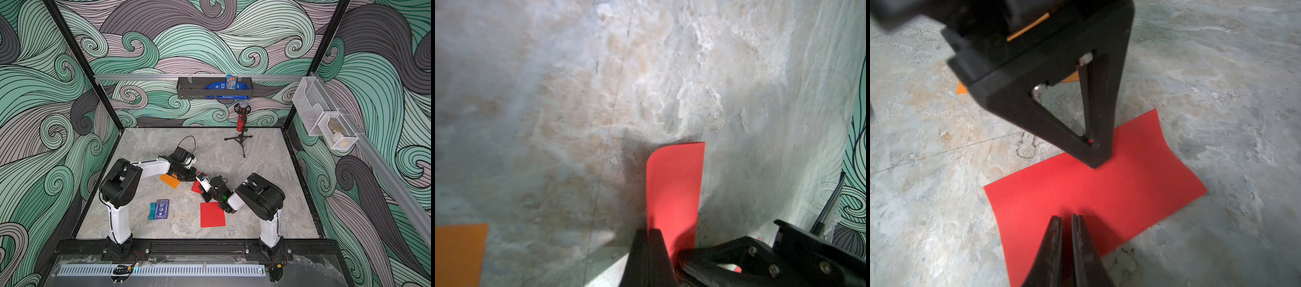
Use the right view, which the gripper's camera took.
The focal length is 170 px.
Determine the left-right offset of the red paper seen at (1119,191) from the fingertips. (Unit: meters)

right 0.033 m

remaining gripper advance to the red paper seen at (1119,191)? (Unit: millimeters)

16 mm

